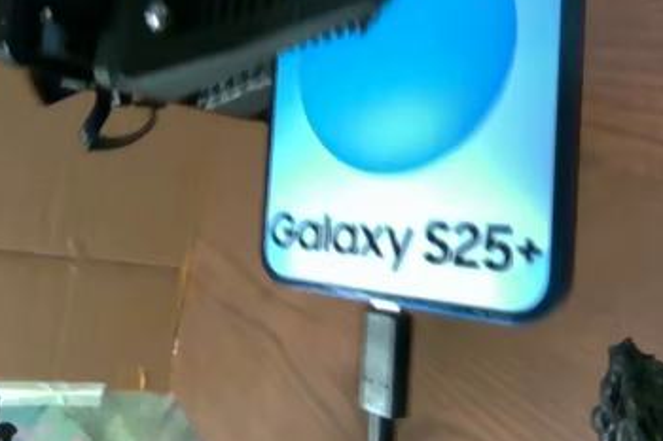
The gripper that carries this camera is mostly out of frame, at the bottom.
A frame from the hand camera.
How do I get my jaws over to the phone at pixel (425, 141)? Need all three directions.
Options: 3.1 cm right / 3.0 cm up / 4.6 cm forward | 3.1 cm right / 3.0 cm down / 4.6 cm forward | 3.1 cm left / 3.0 cm down / 4.6 cm forward | 3.1 cm left / 3.0 cm up / 4.6 cm forward
Answer: 3.1 cm right / 3.0 cm up / 4.6 cm forward
